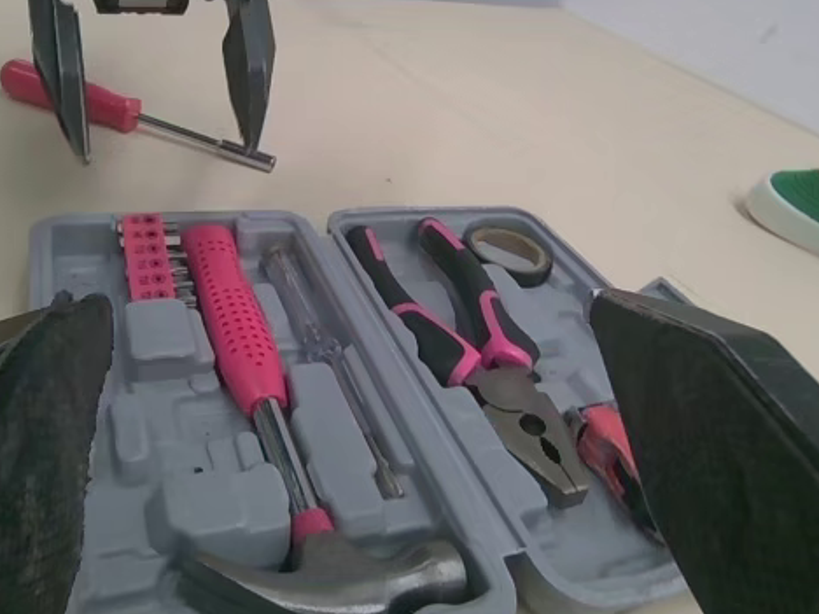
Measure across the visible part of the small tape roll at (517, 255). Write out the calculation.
Real size ≈ 4.3 cm
Edges: (474, 226), (547, 275)
Apparent size = √((547 − 474)² + (275 − 226)²) = 88 px
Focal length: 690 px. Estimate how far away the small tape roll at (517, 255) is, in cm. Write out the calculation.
Distance from the camera = focal length × real size / apparent size = 690 × 4.3 / 88 = 33.7 cm
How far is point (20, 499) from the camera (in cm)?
6.6
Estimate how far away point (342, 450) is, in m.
0.21
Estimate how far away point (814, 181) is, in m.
0.43
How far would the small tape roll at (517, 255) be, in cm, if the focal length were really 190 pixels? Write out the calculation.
Distance from the camera = focal length × real size / apparent size = 190 × 4.3 / 88 = 9.3 cm
